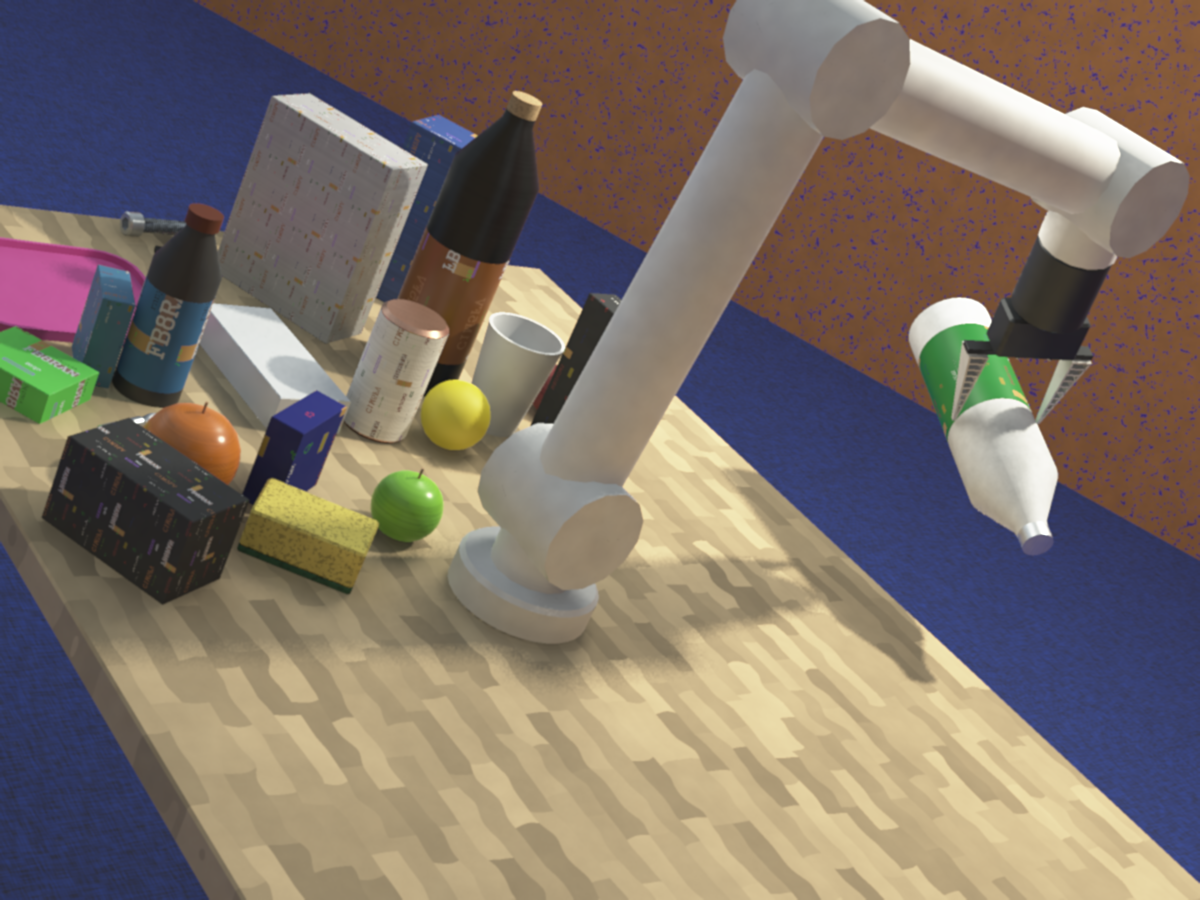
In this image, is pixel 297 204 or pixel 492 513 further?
pixel 297 204

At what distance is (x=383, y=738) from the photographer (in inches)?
50.17

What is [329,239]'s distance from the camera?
1.776 m

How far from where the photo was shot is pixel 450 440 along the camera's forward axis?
1.682 meters

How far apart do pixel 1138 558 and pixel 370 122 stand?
2.362 meters

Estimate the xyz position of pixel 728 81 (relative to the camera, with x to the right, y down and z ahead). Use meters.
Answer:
(0.342, -0.980, 4.759)

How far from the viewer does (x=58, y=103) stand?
4.148 meters

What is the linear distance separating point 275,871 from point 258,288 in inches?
33.35

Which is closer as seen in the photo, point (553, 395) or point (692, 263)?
point (692, 263)

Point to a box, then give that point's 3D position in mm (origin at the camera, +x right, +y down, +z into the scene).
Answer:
(144, 509), at (-329, 43, 1292)

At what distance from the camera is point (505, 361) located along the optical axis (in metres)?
1.736

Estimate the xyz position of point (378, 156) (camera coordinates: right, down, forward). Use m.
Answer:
(-0.216, -0.286, 1.742)

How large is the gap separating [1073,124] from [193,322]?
76.5 cm

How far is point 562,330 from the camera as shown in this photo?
2.104m

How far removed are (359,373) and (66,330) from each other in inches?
10.30

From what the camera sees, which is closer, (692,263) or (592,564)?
(692,263)

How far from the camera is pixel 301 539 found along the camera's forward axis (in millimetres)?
1400

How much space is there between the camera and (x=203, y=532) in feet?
4.257
